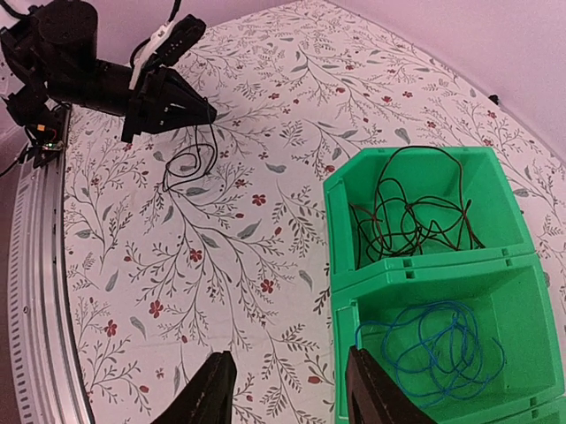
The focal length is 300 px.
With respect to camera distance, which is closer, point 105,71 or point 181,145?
point 105,71

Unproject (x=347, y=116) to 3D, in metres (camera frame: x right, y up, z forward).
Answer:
(0.089, 0.133, 0.410)

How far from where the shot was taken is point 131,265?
31.9 cm

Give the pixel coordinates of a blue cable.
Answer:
[442,353]

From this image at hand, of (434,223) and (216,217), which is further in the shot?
(216,217)

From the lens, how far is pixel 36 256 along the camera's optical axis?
34.0 centimetres

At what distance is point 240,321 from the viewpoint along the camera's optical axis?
0.898 feet

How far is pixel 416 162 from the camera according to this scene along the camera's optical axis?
27.4 centimetres

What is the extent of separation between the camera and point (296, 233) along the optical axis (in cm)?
31.9

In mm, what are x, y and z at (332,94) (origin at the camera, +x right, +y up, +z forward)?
(75, 179, 441)

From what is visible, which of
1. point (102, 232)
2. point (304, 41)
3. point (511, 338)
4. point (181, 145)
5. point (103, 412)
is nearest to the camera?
point (511, 338)

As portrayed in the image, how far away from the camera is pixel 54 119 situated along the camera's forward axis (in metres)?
0.481

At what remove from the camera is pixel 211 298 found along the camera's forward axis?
0.290 meters

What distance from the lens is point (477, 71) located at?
17.24 inches

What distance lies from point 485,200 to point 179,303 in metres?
0.330

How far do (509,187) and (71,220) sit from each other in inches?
21.43

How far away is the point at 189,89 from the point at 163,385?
319mm

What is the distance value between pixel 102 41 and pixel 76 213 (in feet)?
1.674
